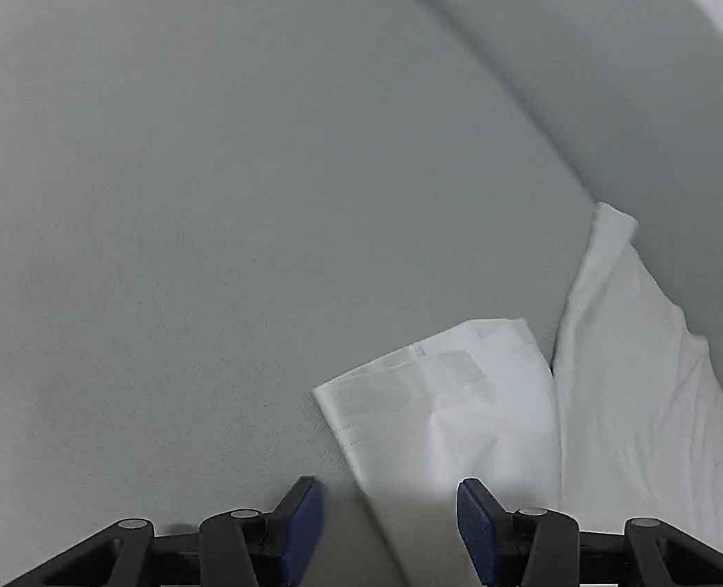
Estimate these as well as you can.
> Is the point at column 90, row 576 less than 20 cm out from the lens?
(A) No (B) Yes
B
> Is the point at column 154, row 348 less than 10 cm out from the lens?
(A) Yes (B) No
B
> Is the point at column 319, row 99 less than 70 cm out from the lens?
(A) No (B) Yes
B
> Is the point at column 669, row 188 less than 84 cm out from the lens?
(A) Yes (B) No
A
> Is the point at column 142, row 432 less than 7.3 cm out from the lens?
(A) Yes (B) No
B
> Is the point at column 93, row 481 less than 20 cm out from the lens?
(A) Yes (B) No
A
